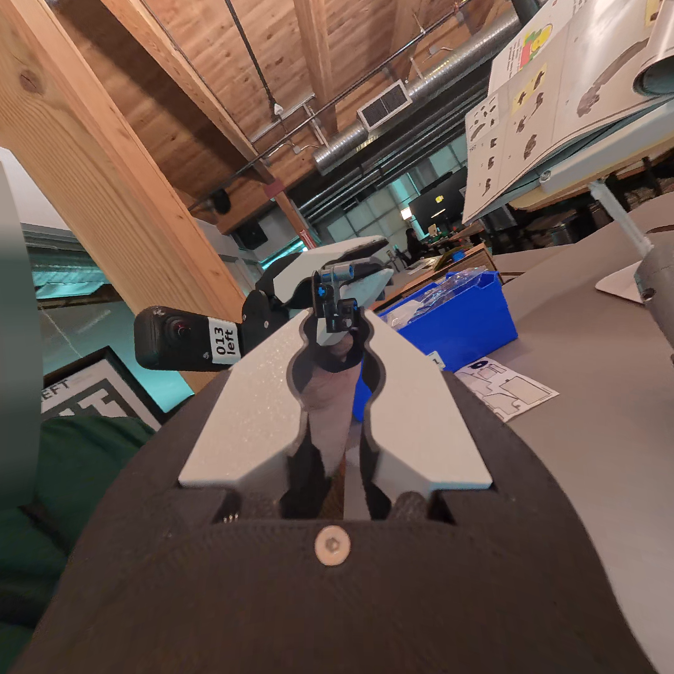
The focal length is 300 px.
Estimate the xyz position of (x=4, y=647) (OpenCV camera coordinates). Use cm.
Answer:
(-22.0, 20.6, 19.4)

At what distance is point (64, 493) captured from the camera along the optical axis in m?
0.286

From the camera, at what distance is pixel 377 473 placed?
0.073 meters

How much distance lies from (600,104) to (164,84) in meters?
3.735

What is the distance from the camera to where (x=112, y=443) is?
35.4 centimetres

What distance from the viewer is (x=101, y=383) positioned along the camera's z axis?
738 mm

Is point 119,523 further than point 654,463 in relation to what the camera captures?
No

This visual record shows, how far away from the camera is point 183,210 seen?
28.25 inches

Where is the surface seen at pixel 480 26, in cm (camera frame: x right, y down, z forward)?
(209.9, -451.0, 440.7)

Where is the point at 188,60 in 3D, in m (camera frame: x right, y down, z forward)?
(-1.360, -2.514, 2.751)

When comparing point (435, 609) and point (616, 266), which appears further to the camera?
point (616, 266)

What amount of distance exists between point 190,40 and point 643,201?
369.4 centimetres

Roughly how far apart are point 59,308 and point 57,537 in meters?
2.789

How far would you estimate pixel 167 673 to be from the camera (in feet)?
0.121

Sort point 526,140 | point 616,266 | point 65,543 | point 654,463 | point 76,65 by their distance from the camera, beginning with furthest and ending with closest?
point 76,65 > point 616,266 > point 526,140 > point 65,543 > point 654,463

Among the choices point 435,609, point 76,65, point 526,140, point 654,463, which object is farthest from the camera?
point 76,65

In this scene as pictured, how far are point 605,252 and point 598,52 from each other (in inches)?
12.66

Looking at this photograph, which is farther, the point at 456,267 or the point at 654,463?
the point at 456,267

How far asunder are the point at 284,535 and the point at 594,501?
0.235 meters

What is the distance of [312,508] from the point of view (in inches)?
12.13

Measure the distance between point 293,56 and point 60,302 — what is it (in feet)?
12.177

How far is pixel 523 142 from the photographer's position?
384mm

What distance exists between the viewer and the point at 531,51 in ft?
1.436
